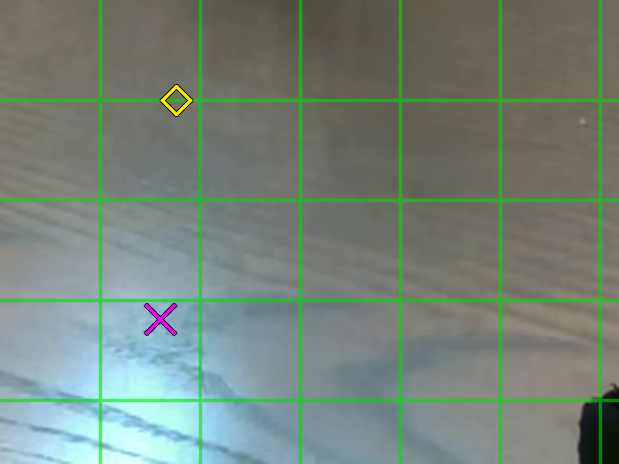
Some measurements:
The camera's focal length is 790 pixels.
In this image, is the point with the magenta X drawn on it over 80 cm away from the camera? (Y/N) N
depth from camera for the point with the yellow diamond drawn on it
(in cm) 35.3
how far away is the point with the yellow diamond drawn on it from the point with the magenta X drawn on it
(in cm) 10.0
